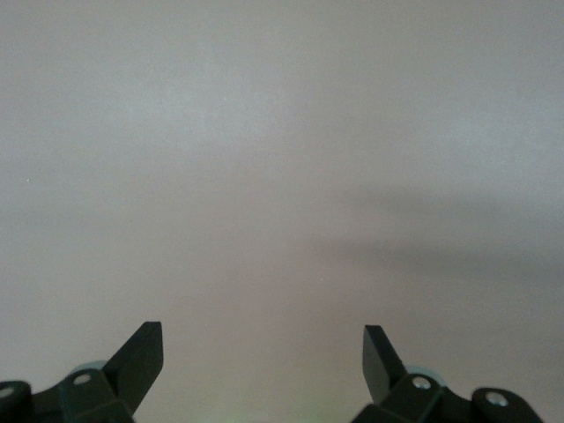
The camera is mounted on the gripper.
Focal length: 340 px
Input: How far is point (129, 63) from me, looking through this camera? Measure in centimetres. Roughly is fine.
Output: around 56 centimetres
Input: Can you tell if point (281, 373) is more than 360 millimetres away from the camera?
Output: yes
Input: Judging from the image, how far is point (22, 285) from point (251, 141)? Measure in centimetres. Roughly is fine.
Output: around 51 centimetres
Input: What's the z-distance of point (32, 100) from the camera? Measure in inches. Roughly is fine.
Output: around 23 inches
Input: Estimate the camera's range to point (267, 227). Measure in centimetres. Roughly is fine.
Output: around 59 centimetres
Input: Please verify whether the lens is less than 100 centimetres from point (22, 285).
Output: yes
